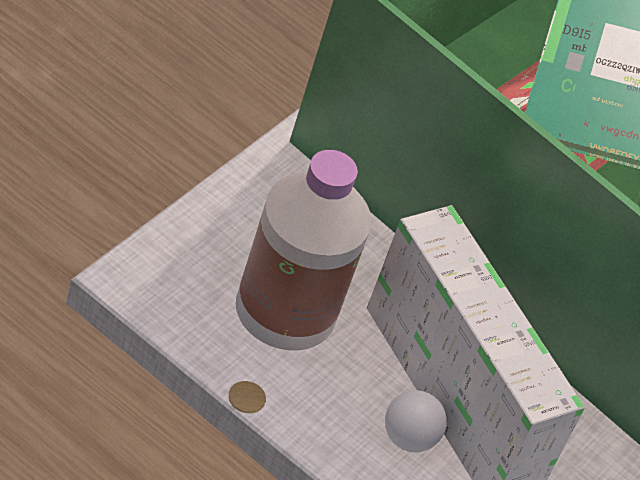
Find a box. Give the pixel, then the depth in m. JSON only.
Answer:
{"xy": [472, 350], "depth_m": 1.449}

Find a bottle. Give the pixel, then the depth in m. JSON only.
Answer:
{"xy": [304, 254], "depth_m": 1.450}

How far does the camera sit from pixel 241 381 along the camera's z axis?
4.912 ft

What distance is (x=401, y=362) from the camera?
1.536 m

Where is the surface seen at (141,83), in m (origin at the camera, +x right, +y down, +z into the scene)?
(-0.221, -0.193, 2.849)

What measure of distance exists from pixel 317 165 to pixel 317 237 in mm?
46

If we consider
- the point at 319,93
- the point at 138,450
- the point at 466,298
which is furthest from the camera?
the point at 138,450

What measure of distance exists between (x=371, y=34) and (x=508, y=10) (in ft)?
0.912

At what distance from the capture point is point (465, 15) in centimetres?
172.7

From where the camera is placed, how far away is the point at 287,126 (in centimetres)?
165.4

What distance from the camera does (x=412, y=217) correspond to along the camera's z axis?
4.896 ft

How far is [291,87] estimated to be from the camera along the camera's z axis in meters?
2.902

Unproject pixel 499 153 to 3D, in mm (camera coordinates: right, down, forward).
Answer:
(116, -56, 1497)

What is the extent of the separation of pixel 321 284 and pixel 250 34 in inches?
59.20

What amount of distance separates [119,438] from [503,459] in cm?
111.3

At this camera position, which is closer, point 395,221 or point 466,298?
point 466,298

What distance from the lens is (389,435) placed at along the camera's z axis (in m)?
1.479

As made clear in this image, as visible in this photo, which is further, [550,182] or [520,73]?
[520,73]

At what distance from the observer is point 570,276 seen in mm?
1506
